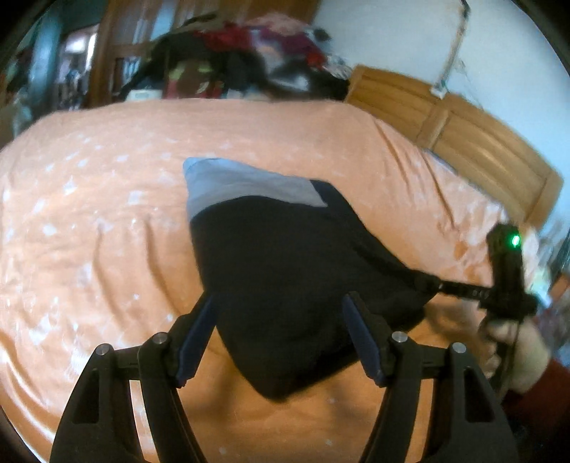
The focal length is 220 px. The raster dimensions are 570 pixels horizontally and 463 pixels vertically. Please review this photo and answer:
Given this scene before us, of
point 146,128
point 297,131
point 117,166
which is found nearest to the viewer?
point 117,166

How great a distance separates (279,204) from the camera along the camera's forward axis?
29.1cm

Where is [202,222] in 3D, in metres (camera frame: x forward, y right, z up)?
(0.241, -0.093, 0.017)

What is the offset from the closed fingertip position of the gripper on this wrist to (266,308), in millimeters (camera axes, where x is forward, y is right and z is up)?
(48, -14, -25)

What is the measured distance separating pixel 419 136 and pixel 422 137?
21 mm

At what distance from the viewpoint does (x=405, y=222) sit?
0.449 meters

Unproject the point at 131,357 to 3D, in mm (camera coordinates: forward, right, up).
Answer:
(61, -60, -47)

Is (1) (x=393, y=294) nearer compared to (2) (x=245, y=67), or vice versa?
(1) (x=393, y=294)

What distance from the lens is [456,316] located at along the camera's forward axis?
0.259 meters

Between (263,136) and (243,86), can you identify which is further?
(243,86)

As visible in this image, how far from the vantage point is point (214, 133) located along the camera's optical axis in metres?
0.549

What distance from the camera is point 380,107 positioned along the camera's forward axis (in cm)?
110.4

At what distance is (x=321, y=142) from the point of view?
2.248 ft

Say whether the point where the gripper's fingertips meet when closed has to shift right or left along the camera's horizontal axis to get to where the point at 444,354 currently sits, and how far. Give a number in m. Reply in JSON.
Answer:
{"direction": "right", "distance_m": 0.065}

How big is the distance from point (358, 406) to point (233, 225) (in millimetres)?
225

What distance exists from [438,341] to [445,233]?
386 millimetres

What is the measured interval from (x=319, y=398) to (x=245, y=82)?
1574 millimetres

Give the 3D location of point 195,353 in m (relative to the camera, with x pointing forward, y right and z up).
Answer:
(0.073, -0.035, -0.046)

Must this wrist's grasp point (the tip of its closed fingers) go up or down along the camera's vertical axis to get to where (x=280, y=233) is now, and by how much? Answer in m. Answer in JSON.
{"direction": "up", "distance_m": 0.039}

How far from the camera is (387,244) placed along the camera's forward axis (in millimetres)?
357

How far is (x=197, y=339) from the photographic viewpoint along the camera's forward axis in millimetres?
79

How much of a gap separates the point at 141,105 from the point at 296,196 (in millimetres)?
927

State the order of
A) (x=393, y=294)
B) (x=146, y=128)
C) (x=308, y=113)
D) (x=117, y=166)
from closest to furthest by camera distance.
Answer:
(x=393, y=294)
(x=117, y=166)
(x=146, y=128)
(x=308, y=113)

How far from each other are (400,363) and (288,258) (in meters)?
0.174

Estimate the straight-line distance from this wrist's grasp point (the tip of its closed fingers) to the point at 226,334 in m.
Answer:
0.069

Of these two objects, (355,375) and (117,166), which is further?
(117,166)

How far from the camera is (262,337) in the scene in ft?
0.520
